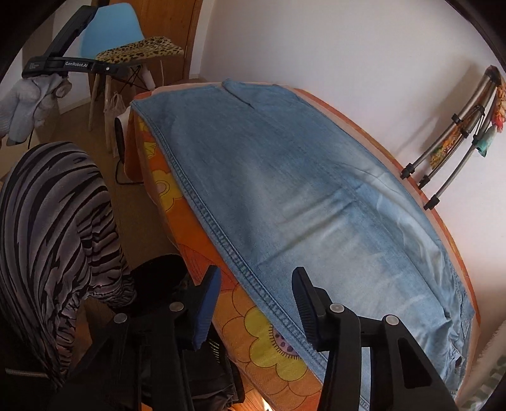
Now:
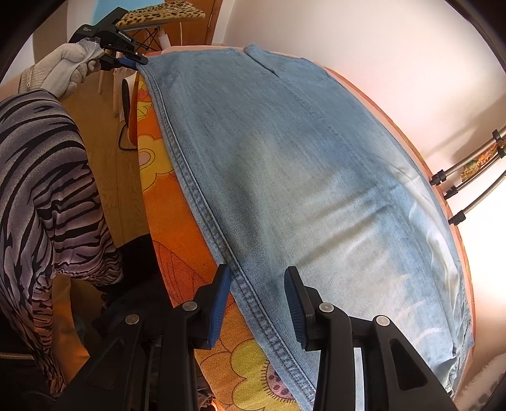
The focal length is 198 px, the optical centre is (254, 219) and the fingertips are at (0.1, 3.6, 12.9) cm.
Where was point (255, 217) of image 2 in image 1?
[247, 222]
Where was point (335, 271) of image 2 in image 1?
[312, 253]
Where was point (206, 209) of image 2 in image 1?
[212, 220]
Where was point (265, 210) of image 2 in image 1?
[254, 216]
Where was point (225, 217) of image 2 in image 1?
[226, 224]
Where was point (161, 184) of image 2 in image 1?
[178, 205]
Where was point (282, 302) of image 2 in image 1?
[273, 276]
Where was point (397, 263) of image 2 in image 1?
[368, 244]
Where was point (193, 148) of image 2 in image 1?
[197, 178]
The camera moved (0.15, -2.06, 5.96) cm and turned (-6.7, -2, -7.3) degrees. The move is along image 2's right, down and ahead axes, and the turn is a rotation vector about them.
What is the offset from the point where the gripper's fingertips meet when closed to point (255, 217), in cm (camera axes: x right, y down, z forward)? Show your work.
In image 1: (247, 222)
Lens distortion: small
Without the rotation = (247, 222) rotated by (6.7, 2, 7.3) degrees = (255, 198)
Parallax in y = 198 - 217 = -19 px
Pixels from centre = 198 - 219 = -21 px
Depth = (focal length * move down - pixels from centre * move ahead) / parallax = (198 * (-2.06) - (-21) * 5.96) / (-19) = (-407.88 - (-125.16)) / (-19) = -282.72 / (-19) = 14.9 cm
Right of the camera = (x - centre x) * depth / focal length = (255 - 254) * 14.9 / 198 = 0.1 cm
Down from the camera = (y - centre y) * depth / focal length = (217 - 219) * 14.9 / 198 = -0.2 cm
Offset = (right, down, depth) - fingertips = (0.1, -0.2, 14.9) - (0.1, 3.6, 12.9) = (0.0, -3.8, 2.0) cm
Between the fingers? no
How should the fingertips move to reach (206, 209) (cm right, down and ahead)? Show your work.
In image 1: (212, 220)
Lens distortion: small
Without the rotation = (212, 220) rotated by (6.7, 2, 7.3) degrees = (221, 192)
Parallax in y = 192 - 209 = -17 px
Pixels from centre = 192 - 219 = -27 px
Depth = (focal length * move down - pixels from centre * move ahead) / parallax = (198 * (-2.06) - (-27) * 5.96) / (-17) = (-407.88 - (-160.92)) / (-17) = -246.96 / (-17) = 14.5 cm
Right of the camera = (x - centre x) * depth / focal length = (206 - 254) * 14.5 / 198 = -3.5 cm
Down from the camera = (y - centre y) * depth / focal length = (209 - 219) * 14.5 / 198 = -0.7 cm
Offset = (right, down, depth) - fingertips = (-3.5, -0.7, 14.5) - (0.1, 3.6, 12.9) = (-3.6, -4.3, 1.6) cm
Between the fingers? no
